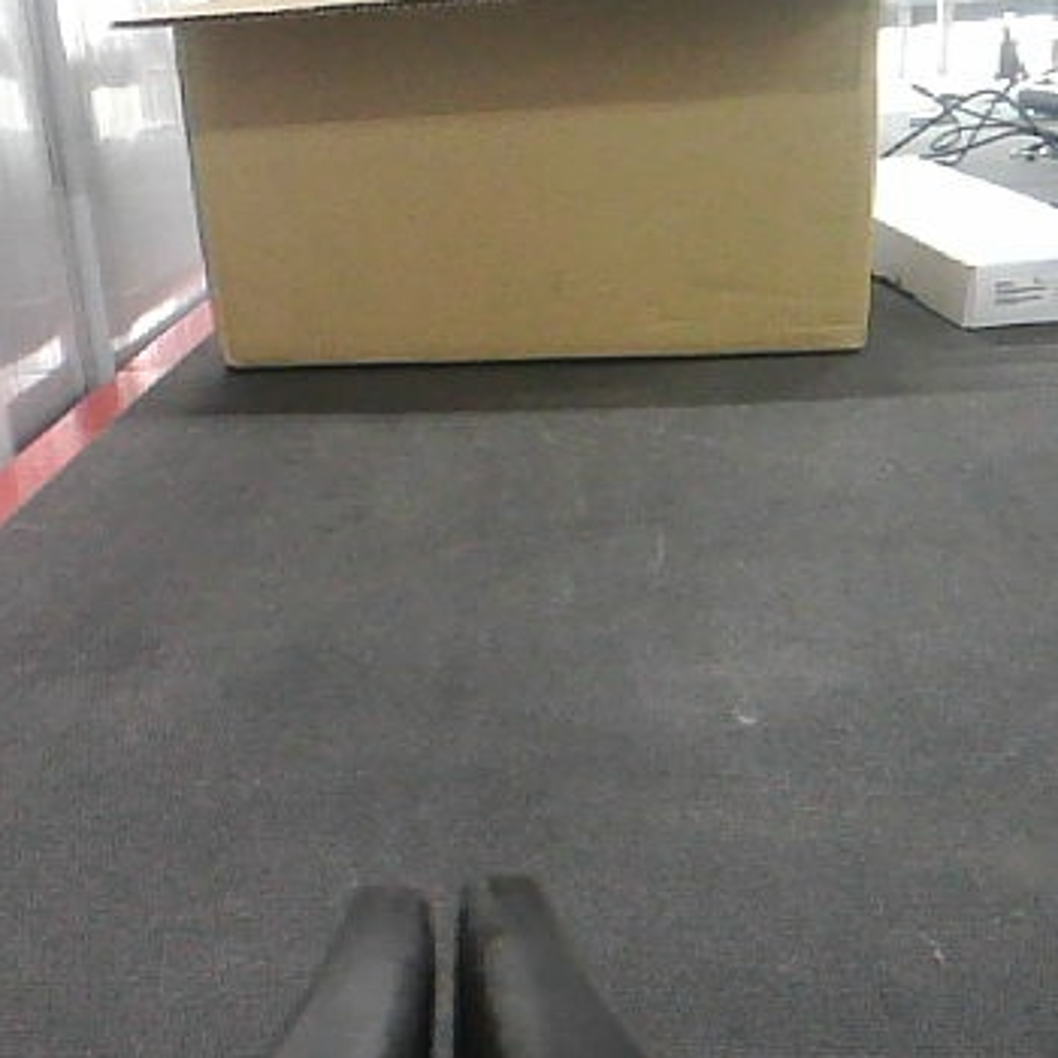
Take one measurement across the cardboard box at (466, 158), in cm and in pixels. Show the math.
Actual size ≈ 45.7 cm
Edge pixels: (188, 158), (875, 158)
Size in pixels = 875 − 188 = 687 px
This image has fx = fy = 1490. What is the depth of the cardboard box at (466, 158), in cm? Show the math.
Distance from the camera = focal length × actual size / size in pixels = 1490 × 45.7 / 687 = 99.1 cm
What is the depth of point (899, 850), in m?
0.452
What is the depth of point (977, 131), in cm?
212.7
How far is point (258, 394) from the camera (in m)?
1.027
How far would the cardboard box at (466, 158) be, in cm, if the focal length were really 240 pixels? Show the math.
Distance from the camera = focal length × actual size / size in pixels = 240 × 45.7 / 687 = 16.0 cm
